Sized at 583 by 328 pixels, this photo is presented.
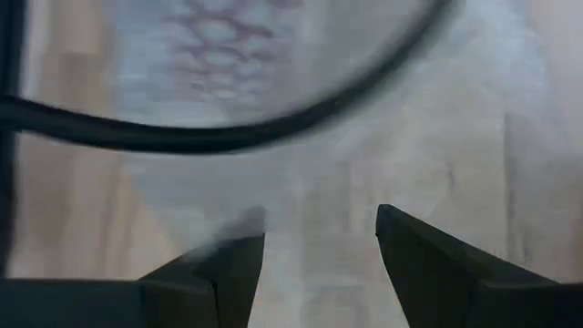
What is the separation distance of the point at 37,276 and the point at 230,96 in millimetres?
170

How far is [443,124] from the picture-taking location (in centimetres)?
24.6

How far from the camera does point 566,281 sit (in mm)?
252

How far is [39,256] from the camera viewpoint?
0.186 metres

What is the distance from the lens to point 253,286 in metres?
0.086

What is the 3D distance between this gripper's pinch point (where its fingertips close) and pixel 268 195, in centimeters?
11.1

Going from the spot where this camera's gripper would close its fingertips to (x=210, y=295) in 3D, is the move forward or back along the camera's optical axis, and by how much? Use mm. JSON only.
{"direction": "back", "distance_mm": 55}

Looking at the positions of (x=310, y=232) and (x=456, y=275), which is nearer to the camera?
(x=456, y=275)

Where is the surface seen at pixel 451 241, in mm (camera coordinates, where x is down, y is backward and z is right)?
(20, -75, 41)

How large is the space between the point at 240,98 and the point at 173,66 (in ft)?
0.174

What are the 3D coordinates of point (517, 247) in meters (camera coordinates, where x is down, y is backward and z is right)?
(0.069, -0.247, 0.191)

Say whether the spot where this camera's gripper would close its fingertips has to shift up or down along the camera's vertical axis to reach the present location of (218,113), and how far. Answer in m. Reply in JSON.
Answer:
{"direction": "up", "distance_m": 0.056}

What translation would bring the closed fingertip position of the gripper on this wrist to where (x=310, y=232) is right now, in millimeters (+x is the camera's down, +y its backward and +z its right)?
(32, -111, 3)

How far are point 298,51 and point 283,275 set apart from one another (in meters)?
0.170

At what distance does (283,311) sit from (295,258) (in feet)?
0.125

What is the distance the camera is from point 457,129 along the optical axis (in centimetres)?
24.7

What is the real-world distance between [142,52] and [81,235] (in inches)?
5.22

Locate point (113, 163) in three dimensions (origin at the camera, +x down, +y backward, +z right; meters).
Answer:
(-0.001, -0.198, -0.121)

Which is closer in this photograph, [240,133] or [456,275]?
[456,275]

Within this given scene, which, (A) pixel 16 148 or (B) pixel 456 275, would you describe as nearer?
(B) pixel 456 275

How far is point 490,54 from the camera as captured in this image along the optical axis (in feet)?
0.846

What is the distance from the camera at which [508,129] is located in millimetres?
255

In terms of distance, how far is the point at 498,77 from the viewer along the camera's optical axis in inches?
10.13

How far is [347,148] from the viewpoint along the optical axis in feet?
0.757

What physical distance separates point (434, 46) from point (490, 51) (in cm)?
5.4
